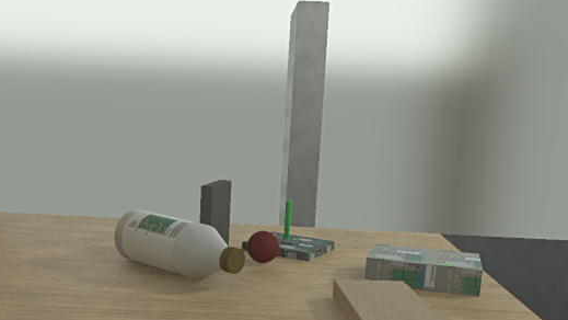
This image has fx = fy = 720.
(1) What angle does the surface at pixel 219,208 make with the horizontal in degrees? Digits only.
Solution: 90
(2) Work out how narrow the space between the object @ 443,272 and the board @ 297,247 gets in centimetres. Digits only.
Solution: 7.9
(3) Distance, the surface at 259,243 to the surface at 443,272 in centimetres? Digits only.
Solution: 23.0
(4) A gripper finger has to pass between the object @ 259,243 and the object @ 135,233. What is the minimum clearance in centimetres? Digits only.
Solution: 6.7
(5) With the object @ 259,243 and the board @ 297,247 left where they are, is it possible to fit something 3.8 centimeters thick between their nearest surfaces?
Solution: no
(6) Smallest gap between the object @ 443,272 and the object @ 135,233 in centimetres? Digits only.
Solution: 15.2
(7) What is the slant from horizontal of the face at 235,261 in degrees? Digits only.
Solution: 90
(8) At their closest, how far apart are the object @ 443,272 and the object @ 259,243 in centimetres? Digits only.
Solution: 11.7
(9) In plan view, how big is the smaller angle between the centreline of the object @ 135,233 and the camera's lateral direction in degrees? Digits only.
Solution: 38
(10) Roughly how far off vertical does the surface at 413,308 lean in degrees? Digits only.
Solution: 90
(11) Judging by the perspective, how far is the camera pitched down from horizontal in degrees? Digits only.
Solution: 6
